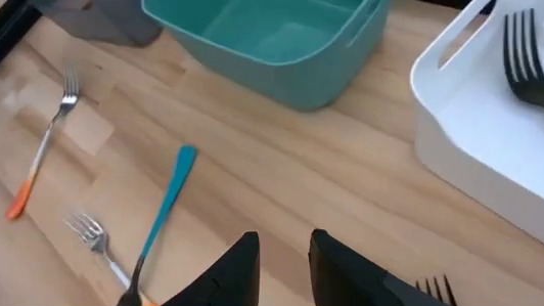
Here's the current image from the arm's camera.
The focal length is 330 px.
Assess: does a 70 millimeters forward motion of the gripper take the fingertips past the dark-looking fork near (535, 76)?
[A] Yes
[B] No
B

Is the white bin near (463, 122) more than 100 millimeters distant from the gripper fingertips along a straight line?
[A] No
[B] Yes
B

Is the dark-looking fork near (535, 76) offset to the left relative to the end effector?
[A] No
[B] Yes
A

